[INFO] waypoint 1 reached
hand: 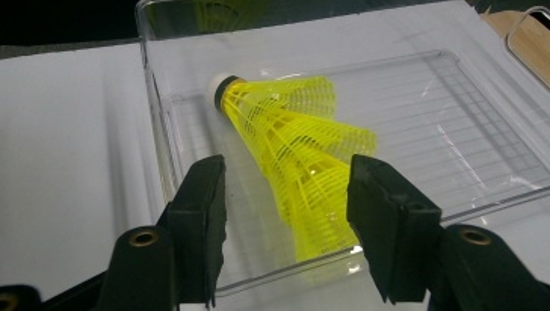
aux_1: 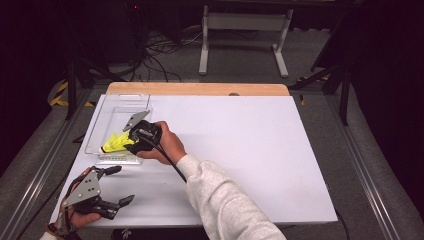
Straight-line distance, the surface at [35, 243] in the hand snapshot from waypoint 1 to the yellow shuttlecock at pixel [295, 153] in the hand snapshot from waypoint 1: 0.149 meters.
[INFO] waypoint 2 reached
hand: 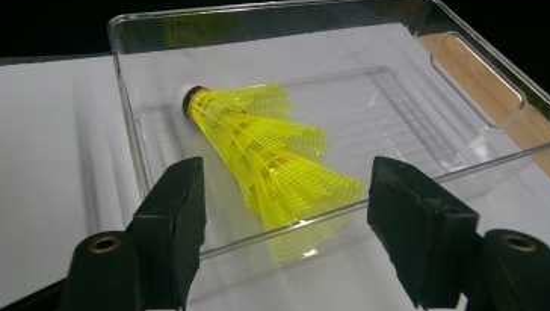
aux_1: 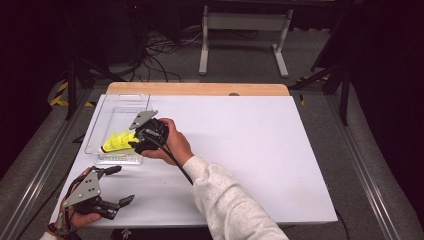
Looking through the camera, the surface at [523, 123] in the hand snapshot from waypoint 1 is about 0.265 meters away.
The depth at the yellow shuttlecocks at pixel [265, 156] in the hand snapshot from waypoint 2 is 0.185 meters.
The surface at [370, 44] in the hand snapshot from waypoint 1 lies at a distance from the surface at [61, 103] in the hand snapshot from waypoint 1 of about 0.252 meters.
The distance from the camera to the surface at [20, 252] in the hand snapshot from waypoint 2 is 0.176 meters.
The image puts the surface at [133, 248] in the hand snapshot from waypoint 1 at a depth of 0.060 meters.
